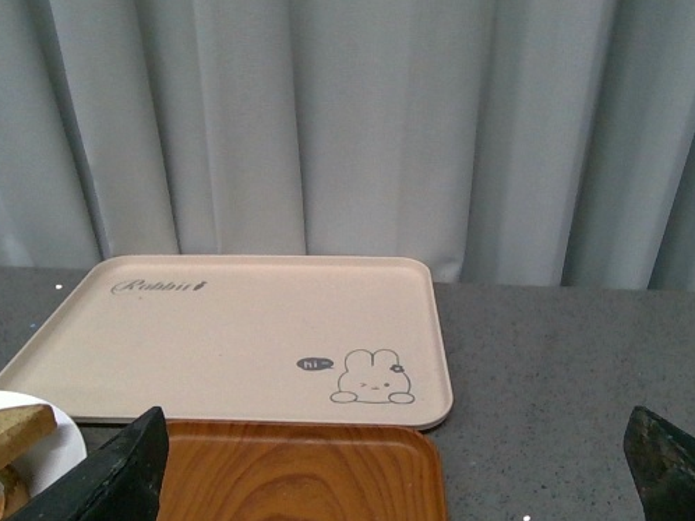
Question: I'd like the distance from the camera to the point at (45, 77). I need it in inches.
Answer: 21.9 in

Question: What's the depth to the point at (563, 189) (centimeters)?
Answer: 57.6 cm

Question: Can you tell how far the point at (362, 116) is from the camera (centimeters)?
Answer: 56.0 cm

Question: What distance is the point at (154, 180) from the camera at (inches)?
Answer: 23.4 in

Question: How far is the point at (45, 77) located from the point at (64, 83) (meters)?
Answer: 0.018 m

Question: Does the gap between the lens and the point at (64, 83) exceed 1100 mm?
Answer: no

